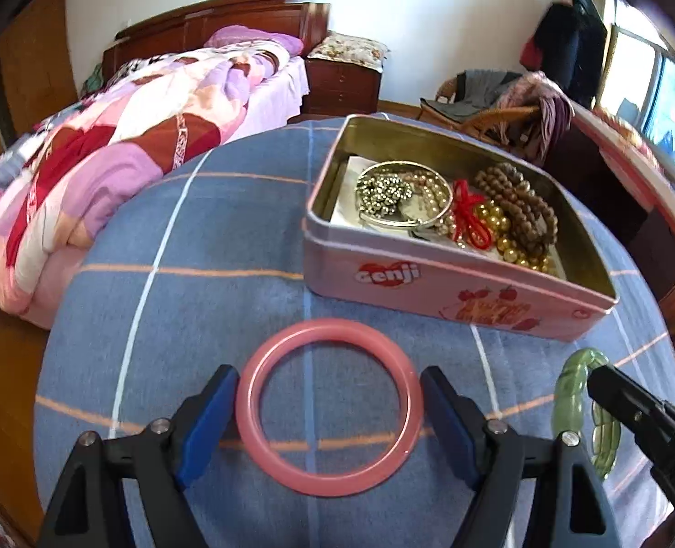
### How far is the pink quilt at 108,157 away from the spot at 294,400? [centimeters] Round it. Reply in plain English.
The direct distance between the pink quilt at 108,157 and the spot at 294,400 works out to 48cm.

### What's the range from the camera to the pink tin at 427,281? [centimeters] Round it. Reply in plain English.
Seen from the camera, the pink tin at 427,281 lies at a depth of 12cm.

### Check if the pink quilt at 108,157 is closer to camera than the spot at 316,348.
no

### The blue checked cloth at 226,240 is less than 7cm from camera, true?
no

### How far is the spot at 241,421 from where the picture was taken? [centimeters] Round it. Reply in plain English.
Measured from the camera, the spot at 241,421 is 10cm away.

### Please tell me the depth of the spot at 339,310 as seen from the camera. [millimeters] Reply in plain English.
Measured from the camera, the spot at 339,310 is 138mm away.

